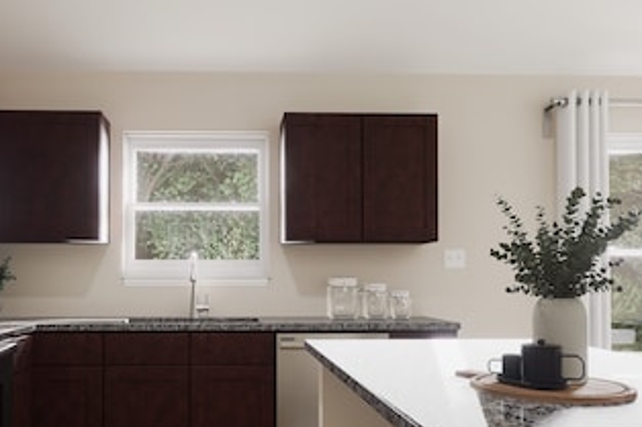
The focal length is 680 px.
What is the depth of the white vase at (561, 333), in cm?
161.0
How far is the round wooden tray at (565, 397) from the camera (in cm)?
147.9
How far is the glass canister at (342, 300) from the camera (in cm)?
432.8
